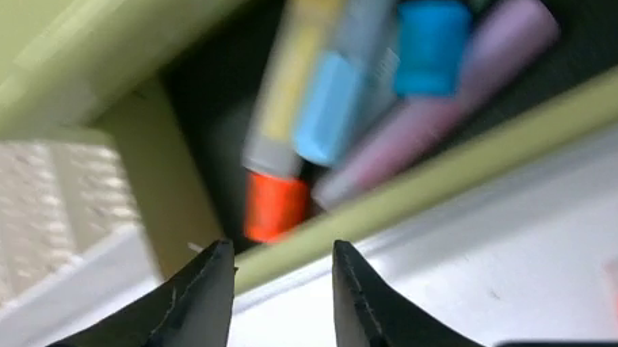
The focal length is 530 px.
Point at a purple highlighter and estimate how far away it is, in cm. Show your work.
Pixel: (519, 29)
Endpoints: (347, 199), (544, 4)
Span in pixels = sqrt((544 - 347)^2 + (199 - 4)^2) = 277 px
True span: about 10.6 cm
Distance from the camera = focal length * true span / span in pixels = 530 * 10.6 / 277 = 20.3 cm
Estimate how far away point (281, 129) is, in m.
0.233
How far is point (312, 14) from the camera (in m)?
0.229
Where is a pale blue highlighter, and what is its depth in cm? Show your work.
Pixel: (325, 126)
Endpoints: (340, 21), (387, 37)
Span in pixels = sqrt((387 - 340)^2 + (37 - 21)^2) = 50 px
True span: about 2.0 cm
Distance from the camera = focal length * true span / span in pixels = 530 * 2.0 / 50 = 21.2 cm
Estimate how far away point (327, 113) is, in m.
0.212
